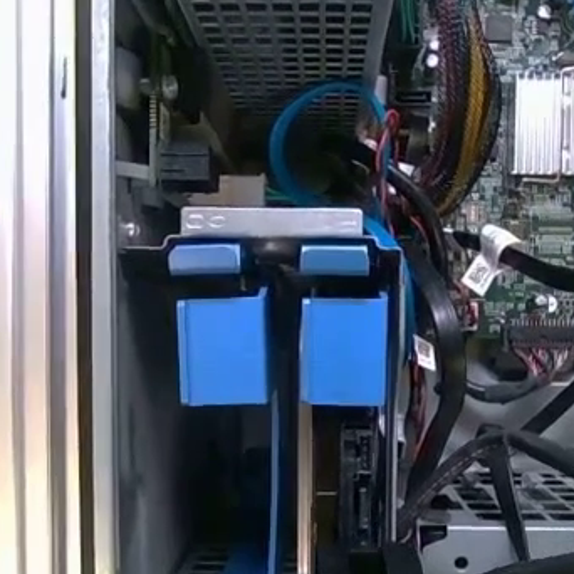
- width (the disk): 0.020 m
- straight-line distance the disk at pixel (344, 351) to the black plug at pixel (363, 485): 0.035 m
